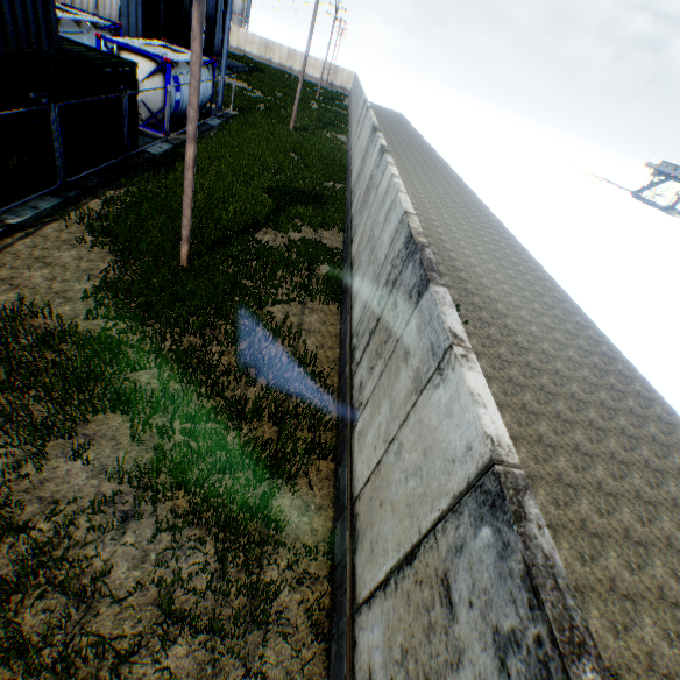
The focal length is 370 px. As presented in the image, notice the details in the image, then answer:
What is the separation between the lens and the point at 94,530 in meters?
4.74

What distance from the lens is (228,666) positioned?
4.20 metres

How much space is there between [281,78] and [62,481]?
61239 mm

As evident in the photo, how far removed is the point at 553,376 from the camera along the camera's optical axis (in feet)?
36.8

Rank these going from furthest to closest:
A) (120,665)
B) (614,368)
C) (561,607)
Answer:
(614,368), (120,665), (561,607)

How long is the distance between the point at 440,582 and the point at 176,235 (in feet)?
34.3

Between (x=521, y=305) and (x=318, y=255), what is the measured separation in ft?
27.7

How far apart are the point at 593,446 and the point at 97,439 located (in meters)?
10.5

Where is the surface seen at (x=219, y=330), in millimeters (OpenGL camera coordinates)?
(-2622, 237, -8115)

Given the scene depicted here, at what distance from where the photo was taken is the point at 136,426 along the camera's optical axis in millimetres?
6013

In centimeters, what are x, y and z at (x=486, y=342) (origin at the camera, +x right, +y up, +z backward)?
(454, -6, -1157)

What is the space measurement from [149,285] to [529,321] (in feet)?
41.1

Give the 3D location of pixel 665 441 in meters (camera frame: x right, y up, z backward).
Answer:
(8.96, -2.78, -10.33)

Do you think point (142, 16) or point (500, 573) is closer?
point (500, 573)

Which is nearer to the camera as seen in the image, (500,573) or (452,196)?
(500,573)

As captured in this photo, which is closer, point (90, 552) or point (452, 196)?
point (90, 552)

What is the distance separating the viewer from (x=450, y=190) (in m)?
28.2

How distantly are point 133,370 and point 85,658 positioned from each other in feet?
13.4

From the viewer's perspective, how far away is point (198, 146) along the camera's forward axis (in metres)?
17.0

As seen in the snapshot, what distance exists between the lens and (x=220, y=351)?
7.86 meters

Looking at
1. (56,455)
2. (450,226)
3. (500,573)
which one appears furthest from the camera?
(450,226)

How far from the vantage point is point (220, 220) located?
12003mm

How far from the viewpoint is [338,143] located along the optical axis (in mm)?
28648
